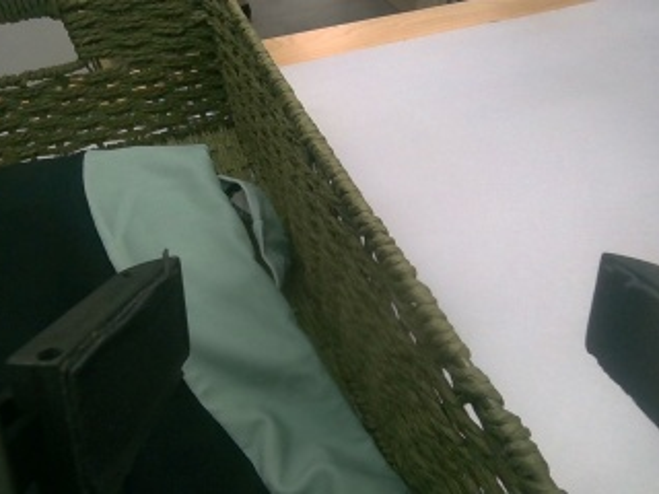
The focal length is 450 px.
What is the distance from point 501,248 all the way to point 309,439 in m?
0.17

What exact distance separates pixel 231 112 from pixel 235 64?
0.283 feet

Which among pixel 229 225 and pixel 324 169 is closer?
pixel 324 169

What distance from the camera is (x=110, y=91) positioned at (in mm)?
306

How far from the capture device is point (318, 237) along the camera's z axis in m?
0.19

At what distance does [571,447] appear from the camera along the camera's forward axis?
20.7 cm

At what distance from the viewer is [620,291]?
0.08m

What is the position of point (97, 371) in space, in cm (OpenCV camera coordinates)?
(-3.3, 1.8, 6.4)

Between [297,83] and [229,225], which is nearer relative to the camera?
[229,225]

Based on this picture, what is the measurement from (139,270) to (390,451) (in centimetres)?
14.9

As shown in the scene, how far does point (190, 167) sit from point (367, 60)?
0.872 feet

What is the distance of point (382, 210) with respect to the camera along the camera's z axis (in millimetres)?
303

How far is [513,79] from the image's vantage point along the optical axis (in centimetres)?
40.4

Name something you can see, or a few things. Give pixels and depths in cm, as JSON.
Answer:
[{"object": "basket wall", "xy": [367, 278], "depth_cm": 15.0}, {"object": "pale green cloth", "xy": [202, 268], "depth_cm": 19.4}, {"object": "white table", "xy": [532, 155], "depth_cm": 33.8}]

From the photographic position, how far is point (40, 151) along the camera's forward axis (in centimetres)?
31.6

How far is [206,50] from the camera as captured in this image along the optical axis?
0.31 metres

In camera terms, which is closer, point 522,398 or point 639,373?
point 639,373

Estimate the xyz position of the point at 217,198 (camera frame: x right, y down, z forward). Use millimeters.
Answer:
(-53, -23, 215)
